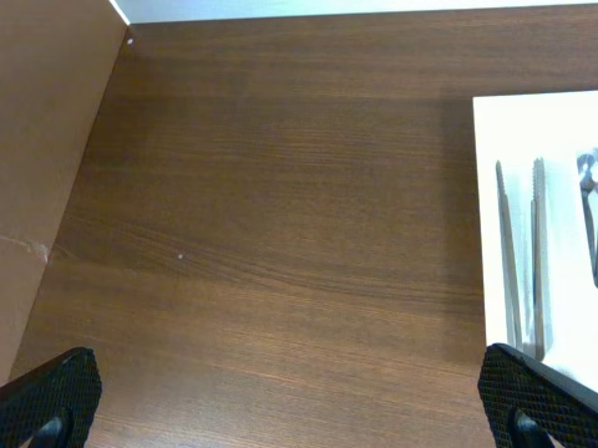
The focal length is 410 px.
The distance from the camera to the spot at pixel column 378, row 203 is 0.505 m.
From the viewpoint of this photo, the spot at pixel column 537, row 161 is 0.474 m away.
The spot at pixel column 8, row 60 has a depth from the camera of 0.503 m.
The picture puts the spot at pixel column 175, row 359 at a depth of 0.497 m.
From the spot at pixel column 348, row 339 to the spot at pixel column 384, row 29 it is 0.439 m.
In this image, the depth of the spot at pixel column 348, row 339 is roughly 0.461 m.
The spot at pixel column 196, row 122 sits 0.608 m from the camera.
